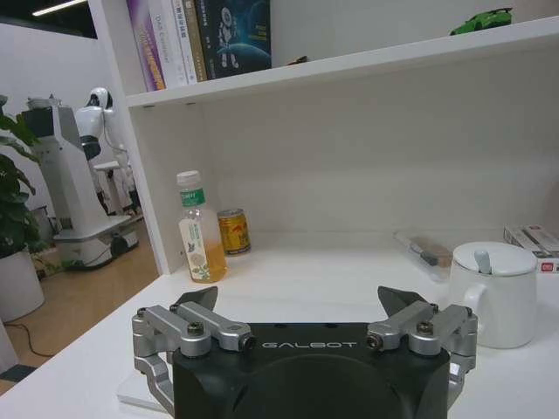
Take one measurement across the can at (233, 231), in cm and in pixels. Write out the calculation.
Real size ≈ 9.5 cm
Edges: (230, 210), (238, 253)
Apparent size = √((238 − 230)² + (253 − 210)²) = 44 px
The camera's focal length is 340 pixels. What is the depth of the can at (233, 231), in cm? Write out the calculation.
Distance from the camera = focal length × real size ÷ apparent size = 340 × 9.5 ÷ 44 = 73.4 cm
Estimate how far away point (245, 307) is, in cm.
51.3
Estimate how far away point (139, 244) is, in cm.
316.0
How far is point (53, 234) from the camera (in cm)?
348.7
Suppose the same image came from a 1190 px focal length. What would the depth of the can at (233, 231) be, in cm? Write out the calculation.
Distance from the camera = focal length × real size ÷ apparent size = 1190 × 9.5 ÷ 44 = 256.9 cm
